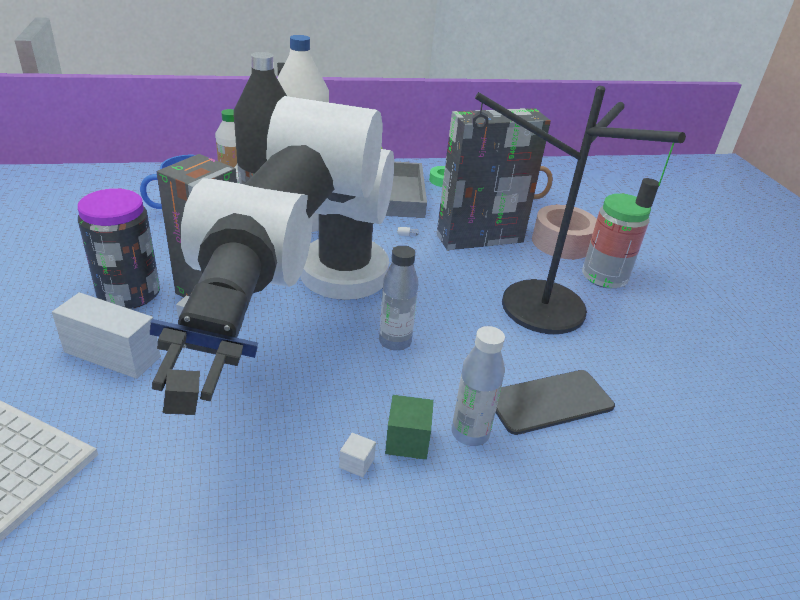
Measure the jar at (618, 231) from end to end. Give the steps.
Actual span: about 14.9 cm
Opposite edges: (600, 286), (631, 195)
Apparent span = sqrt((631 - 600)^2 + (286 - 195)^2) = 96 px
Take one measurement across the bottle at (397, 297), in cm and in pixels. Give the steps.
Actual span: about 4.4 cm
Opposite edges: (382, 296), (416, 299)
Apparent span = sqrt((416 - 382)^2 + (299 - 296)^2) = 34 px
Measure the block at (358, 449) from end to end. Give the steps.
Actual span: about 3.9 cm
Opposite edges: (350, 471), (364, 437)
Apparent span = sqrt((364 - 350)^2 + (471 - 437)^2) = 37 px
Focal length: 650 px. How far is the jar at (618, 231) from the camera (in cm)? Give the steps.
Depth = focal length * actual span / apparent span = 650 * 14.9 / 96 = 100.9 cm
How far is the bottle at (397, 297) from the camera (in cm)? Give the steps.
Depth = focal length * actual span / apparent span = 650 * 4.4 / 34 = 84.1 cm
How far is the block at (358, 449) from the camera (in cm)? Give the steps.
Depth = focal length * actual span / apparent span = 650 * 3.9 / 37 = 68.5 cm
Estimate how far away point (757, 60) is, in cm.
290.7
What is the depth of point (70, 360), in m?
0.82
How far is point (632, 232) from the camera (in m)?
0.98
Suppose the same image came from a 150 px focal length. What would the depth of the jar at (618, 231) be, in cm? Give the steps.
Depth = focal length * actual span / apparent span = 150 * 14.9 / 96 = 23.3 cm
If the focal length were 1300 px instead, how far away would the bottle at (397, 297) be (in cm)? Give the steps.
Depth = focal length * actual span / apparent span = 1300 * 4.4 / 34 = 168.2 cm
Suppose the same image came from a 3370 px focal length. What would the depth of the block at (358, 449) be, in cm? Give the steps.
Depth = focal length * actual span / apparent span = 3370 * 3.9 / 37 = 355.2 cm
